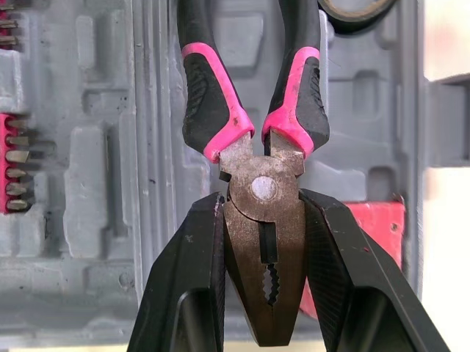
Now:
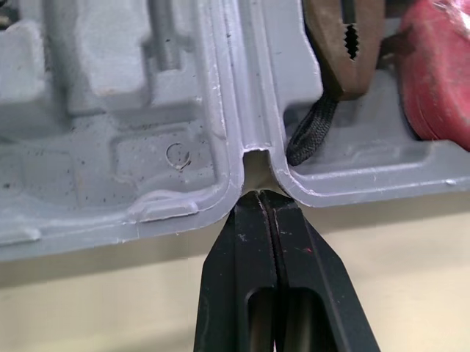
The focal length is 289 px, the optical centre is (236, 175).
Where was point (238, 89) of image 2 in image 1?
hidden
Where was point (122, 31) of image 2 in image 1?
[92, 213]
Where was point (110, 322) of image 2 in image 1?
out of view
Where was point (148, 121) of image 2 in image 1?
[106, 262]
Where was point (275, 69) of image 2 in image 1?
hidden
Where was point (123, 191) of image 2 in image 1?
[89, 300]
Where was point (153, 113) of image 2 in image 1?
[109, 258]
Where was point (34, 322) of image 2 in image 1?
out of view
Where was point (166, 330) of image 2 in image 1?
out of view
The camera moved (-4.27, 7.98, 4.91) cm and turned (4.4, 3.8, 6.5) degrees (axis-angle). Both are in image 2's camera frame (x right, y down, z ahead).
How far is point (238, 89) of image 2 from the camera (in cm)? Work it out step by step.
Same point in image 1: hidden, so can't triangulate
Depth ≈ 8.4 cm
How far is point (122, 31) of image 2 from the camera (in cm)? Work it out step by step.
Same point in image 1: (92, 213)
Lens distortion: small
Without the rotation = (92, 213) rotated by (-4.4, -3.8, -6.5) degrees = (72, 256)
Disparity in y = 256 - 31 = 225 px
Pixels from centre = 256 - 175 = 81 px
Depth = (focal length · move down - pixels from centre · move ahead) / disparity = (289 · 7.98 - 81 · 4.91) / 225 = (2306.22 - 397.71) / 225 = 1908.51 / 225 = 8.5 cm
